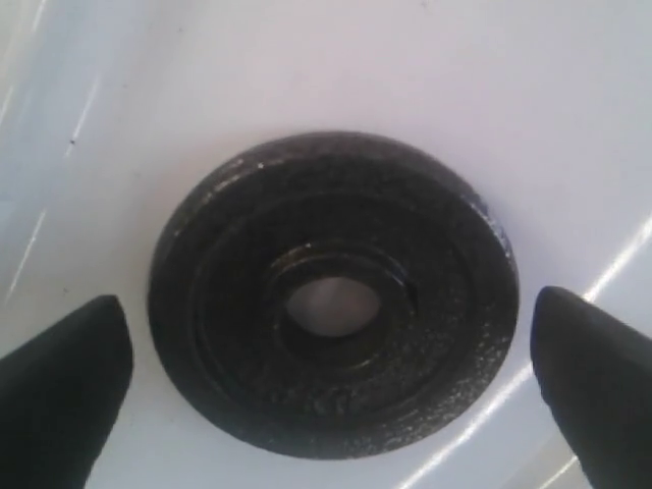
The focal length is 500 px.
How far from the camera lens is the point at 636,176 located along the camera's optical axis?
13.4 cm

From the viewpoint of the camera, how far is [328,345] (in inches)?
5.26

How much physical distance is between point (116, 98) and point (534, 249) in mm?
116

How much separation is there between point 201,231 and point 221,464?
0.085 metres

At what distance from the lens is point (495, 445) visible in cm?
15.8

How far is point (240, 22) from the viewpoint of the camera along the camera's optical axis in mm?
118

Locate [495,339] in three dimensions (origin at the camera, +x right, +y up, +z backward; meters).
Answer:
(0.043, -0.030, -0.127)

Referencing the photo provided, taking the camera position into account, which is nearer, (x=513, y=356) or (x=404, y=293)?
(x=404, y=293)

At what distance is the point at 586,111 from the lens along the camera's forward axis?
129mm

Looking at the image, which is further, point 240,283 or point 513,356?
point 513,356

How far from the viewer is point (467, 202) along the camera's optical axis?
0.116m

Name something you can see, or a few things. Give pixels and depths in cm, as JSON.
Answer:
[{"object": "white tray", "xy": [530, 92], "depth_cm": 12.7}, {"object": "black plate", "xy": [335, 295], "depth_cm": 13.4}]

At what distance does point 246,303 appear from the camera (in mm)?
121

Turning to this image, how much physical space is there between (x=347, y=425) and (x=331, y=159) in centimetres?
7.1

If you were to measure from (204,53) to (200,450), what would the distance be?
117mm

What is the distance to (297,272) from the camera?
119 millimetres

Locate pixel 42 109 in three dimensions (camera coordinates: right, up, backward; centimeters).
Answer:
(-6.7, 2.7, -12.0)
